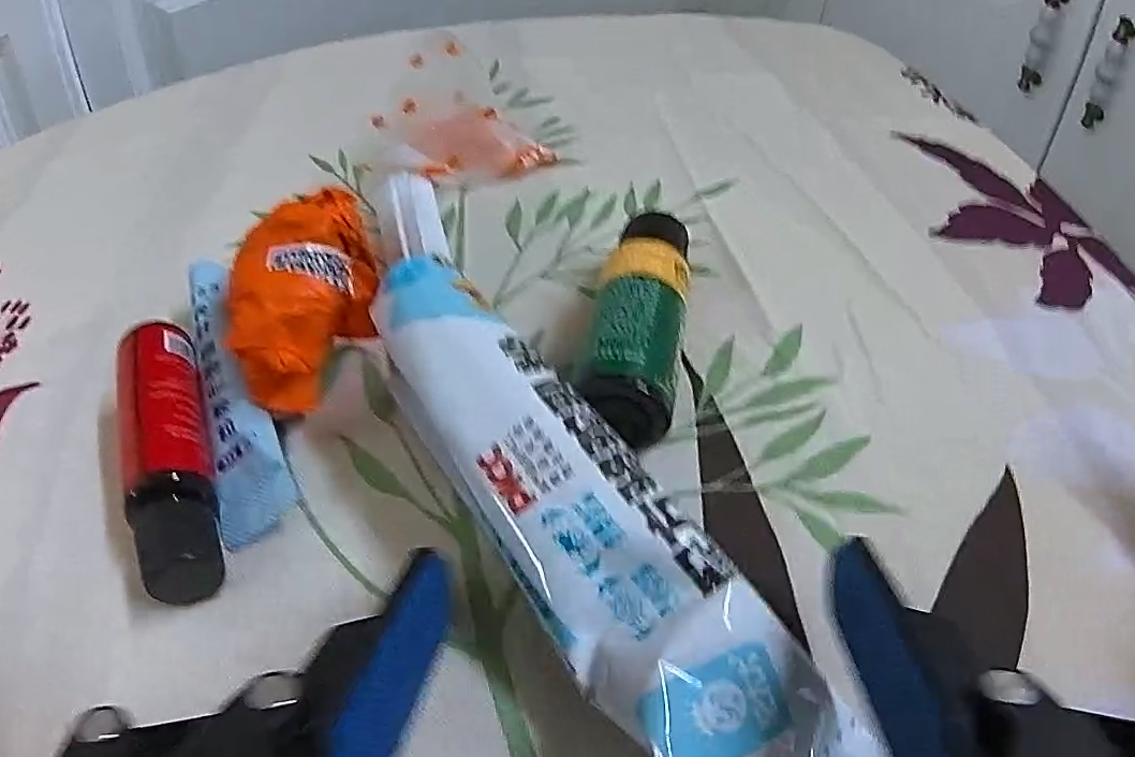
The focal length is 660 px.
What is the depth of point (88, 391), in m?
0.146
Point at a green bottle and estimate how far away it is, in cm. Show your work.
Position in the image: (640, 324)
Endpoints: (588, 323), (682, 334)
Span in the image = sqrt((682 - 588)^2 + (334 - 323)^2) = 95 px
Actual span: about 2.1 cm
Distance from the camera = focal length * actual span / span in the image = 660 * 2.1 / 95 = 14.6 cm
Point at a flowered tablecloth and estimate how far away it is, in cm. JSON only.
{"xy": [844, 153], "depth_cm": 25.1}
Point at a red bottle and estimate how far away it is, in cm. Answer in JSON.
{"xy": [164, 459], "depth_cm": 11.2}
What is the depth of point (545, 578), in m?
0.106
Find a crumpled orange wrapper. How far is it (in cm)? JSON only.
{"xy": [298, 304], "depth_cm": 13.0}
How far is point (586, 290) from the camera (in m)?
0.184
